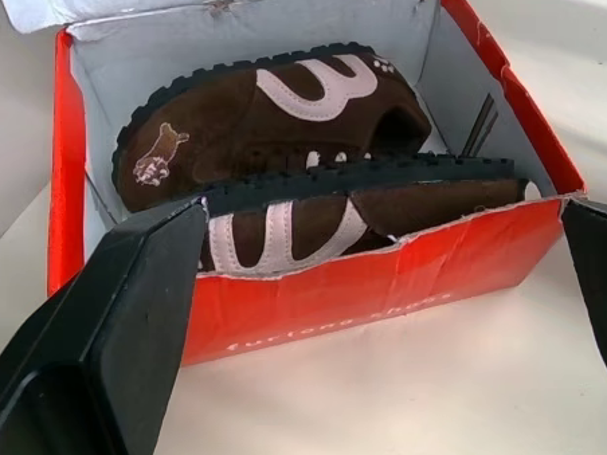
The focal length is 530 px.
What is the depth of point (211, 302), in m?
0.19
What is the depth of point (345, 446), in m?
0.22
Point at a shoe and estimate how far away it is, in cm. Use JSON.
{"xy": [296, 112], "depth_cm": 24.7}
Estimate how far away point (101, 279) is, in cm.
6.8
